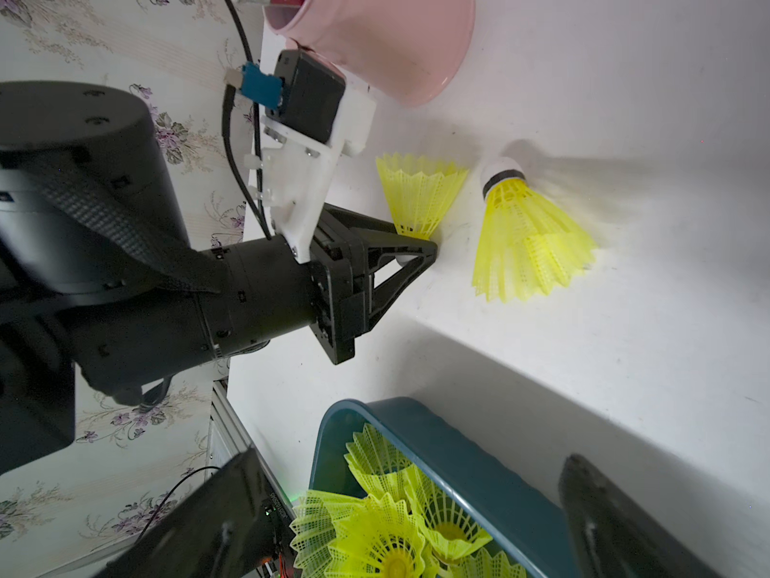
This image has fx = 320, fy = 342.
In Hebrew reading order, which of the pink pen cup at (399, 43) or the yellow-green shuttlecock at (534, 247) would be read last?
The pink pen cup
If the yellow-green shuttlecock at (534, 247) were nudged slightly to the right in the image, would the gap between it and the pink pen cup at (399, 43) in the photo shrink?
No
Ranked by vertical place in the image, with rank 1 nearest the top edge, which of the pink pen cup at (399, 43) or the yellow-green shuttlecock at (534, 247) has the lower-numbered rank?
The pink pen cup
